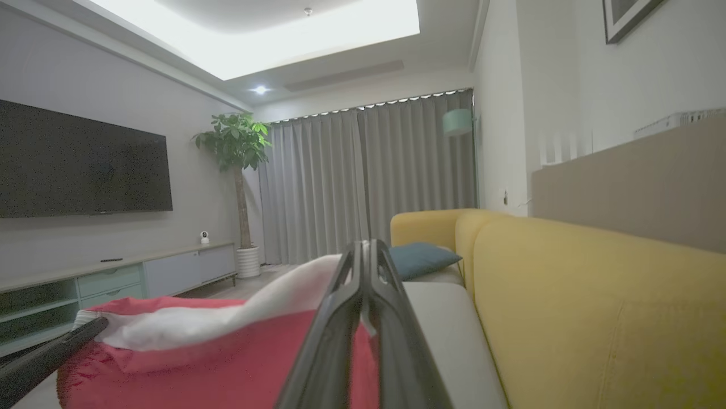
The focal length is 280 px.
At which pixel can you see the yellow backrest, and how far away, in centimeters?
(595,295), 35.0 centimeters

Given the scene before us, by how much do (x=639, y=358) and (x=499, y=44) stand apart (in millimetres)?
2205

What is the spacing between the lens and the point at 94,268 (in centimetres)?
179.1

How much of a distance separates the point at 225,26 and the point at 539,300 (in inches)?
122.00

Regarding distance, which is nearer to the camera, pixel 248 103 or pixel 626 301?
pixel 626 301

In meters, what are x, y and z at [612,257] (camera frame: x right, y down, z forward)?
(0.367, 0.043, 0.400)

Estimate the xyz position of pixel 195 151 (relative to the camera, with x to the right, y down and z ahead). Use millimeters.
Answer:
(-1863, -848, 3076)

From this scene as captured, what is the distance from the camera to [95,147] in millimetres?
2051

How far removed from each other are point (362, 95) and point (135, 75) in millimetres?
2419

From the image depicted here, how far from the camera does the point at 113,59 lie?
2287 mm

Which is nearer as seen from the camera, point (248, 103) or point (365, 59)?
point (365, 59)

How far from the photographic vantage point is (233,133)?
310.0 cm

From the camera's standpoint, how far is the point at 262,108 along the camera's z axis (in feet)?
13.28

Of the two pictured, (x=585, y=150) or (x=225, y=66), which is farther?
(x=225, y=66)

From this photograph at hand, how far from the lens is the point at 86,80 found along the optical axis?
6.838 ft

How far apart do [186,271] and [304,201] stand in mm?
1844

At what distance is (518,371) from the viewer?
565mm

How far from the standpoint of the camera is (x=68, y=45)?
196.1 centimetres
